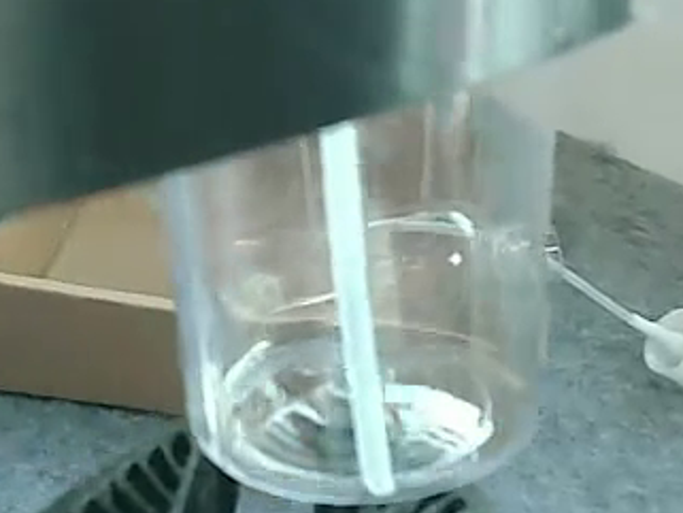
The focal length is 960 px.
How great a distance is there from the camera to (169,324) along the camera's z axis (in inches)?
10.23

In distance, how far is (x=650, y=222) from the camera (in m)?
0.433

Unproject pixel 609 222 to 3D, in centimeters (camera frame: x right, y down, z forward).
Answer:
(11.9, -1.5, 42.8)

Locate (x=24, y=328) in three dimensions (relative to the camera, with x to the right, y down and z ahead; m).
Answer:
(-0.087, 0.020, 0.264)

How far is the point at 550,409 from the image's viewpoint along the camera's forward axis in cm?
31.2

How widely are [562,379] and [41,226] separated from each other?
0.600ft

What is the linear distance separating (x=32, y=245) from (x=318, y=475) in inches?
9.10

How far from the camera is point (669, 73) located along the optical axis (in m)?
0.454

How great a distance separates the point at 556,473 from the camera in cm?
28.7

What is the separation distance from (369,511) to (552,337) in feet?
0.833

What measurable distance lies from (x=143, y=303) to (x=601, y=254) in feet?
0.712

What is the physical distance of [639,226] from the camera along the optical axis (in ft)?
1.404

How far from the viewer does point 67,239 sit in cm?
34.7

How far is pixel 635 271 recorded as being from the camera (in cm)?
39.4

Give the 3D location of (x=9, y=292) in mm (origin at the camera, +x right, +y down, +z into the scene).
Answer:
(-89, 10, 257)

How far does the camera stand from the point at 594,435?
0.304m
